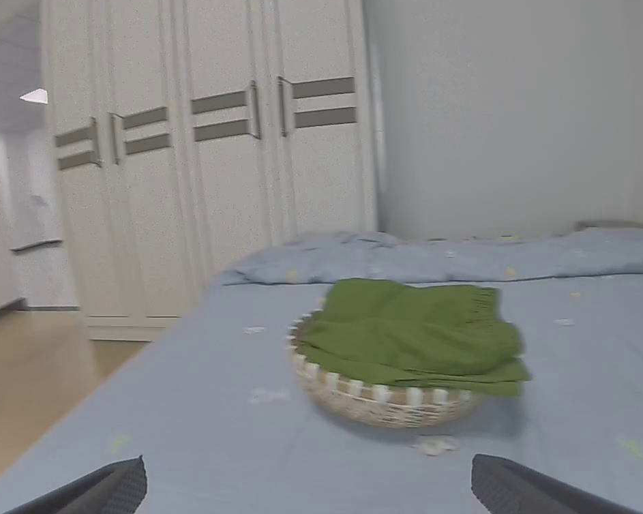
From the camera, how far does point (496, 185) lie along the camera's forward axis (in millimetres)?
1837

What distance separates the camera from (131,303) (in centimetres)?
164.8

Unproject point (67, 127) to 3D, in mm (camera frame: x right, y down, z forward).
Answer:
(-1246, -669, 1467)

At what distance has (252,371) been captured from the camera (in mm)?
529

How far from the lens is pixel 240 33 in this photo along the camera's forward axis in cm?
131.3

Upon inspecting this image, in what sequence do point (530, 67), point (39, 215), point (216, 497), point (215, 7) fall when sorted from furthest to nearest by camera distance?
point (39, 215) > point (530, 67) > point (215, 7) > point (216, 497)

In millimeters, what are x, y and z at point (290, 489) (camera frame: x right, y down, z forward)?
(-28, 223, 297)

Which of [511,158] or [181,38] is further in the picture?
[511,158]

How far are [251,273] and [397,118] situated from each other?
1.28 m

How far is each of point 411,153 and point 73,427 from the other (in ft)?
6.10

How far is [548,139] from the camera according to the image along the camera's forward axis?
1744 millimetres

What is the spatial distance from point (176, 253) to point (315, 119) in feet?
2.80

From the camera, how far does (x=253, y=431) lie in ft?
1.26

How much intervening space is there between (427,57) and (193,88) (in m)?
1.20

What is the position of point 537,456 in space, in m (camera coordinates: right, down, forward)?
(0.228, 0.202, 0.300)

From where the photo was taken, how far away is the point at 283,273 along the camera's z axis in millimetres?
981

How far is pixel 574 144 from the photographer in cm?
172.7

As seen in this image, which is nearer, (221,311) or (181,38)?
(221,311)

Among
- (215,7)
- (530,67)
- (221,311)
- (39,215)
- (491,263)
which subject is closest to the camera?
(221,311)

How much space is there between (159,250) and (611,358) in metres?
1.66

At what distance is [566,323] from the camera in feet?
1.95

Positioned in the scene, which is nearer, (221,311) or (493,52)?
(221,311)

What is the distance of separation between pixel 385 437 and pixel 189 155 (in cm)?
141.6
